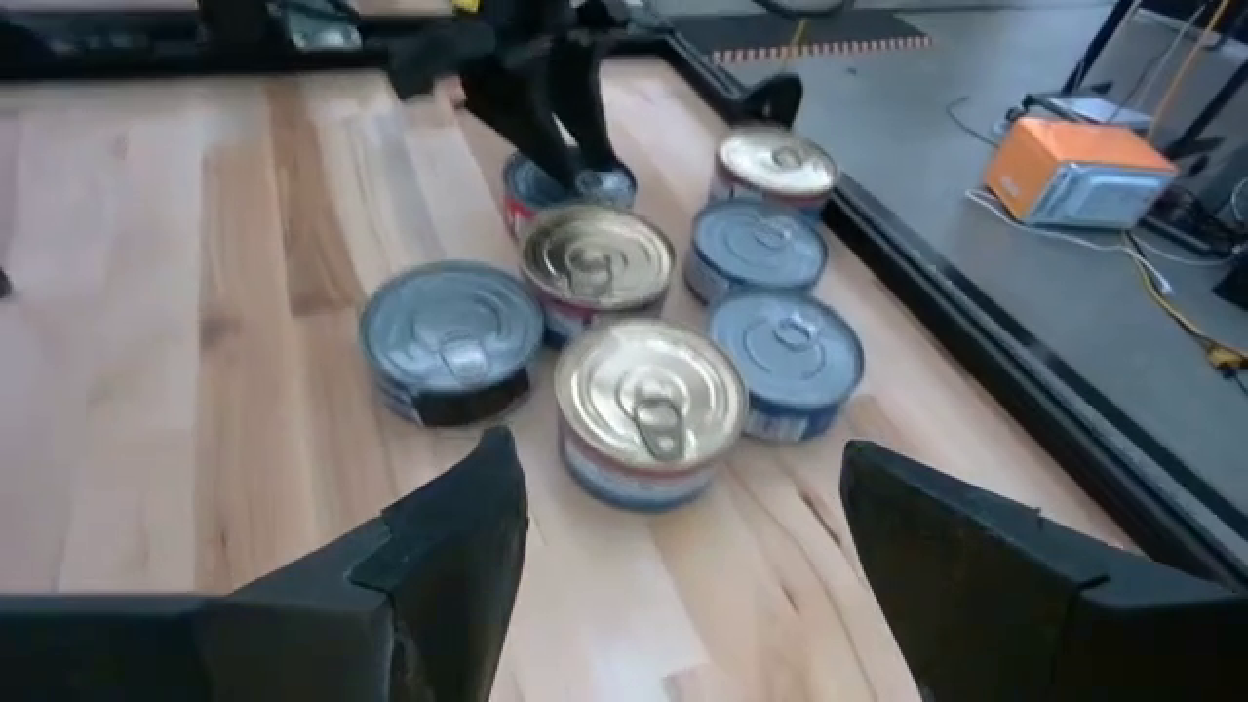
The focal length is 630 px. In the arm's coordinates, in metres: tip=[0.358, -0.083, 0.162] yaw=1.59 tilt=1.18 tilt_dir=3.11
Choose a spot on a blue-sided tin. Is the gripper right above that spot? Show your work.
Blue-sided tin: pixel (453, 314)
Spot straight below the gripper: below the image
Error right in the image ≈ -0.085 m
Error up in the image ≈ 0.172 m
Image right, in the arm's axes = (cos(yaw), sin(yaw)) = (cos(1.59), sin(1.59)) = (-0.019, 1.000)
Image up, in the arm's axes = (-sin(yaw), cos(yaw)) = (-1.000, -0.019)
Move = error right * image right + error up * image up = -0.085 * (-0.019, 1.000) + 0.172 * (-1.000, -0.019) = (-0.170, -0.088) m
New position = tip + move = (0.358, -0.083) + (-0.170, -0.088) = (0.188, -0.171) m
Length of the move = sqrt((-0.170)^2 + (-0.088)^2) = 0.191 m
Lined up (within 0.02 m)? 0.191 >= 0.02, so no
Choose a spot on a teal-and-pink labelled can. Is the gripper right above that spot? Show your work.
Teal-and-pink labelled can: pixel (773, 166)
Spot straight below the gripper: below the image
Error right in the image ≈ 0.097 m
Error up in the image ≈ 0.337 m
Image right, in the arm's axes = (cos(yaw), sin(yaw)) = (cos(1.59), sin(1.59)) = (-0.019, 1.000)
Image up, in the arm's axes = (-sin(yaw), cos(yaw)) = (-1.000, -0.019)
Move = error right * image right + error up * image up = 0.097 * (-0.019, 1.000) + 0.337 * (-1.000, -0.019) = (-0.339, 0.091) m
New position = tip + move = (0.358, -0.083) + (-0.339, 0.091) = (0.019, 0.008) m
Length of the move = sqrt((-0.339)^2 + 0.091^2) = 0.351 m
Lined up (within 0.02 m)? 0.351 >= 0.02, so no
